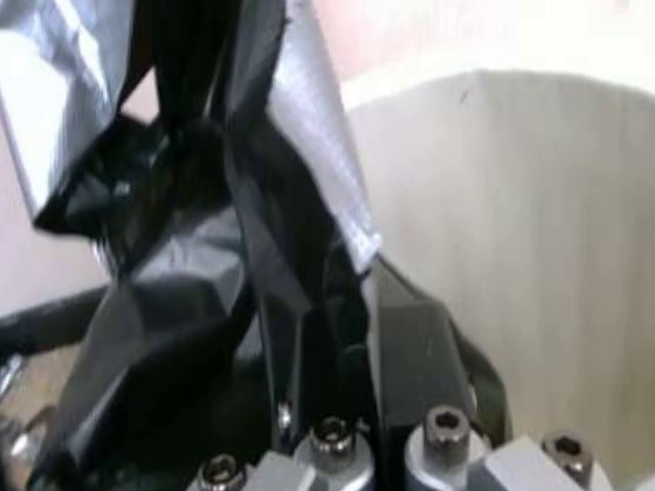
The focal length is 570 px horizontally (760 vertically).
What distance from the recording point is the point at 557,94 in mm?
270

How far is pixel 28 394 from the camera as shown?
64.1 centimetres

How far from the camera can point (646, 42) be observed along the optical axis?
463mm

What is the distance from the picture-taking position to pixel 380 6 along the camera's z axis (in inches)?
17.72

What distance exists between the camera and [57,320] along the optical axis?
2.158ft

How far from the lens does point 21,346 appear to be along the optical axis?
0.675 metres

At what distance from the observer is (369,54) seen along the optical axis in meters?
0.477

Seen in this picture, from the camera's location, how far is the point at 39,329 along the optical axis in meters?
0.664
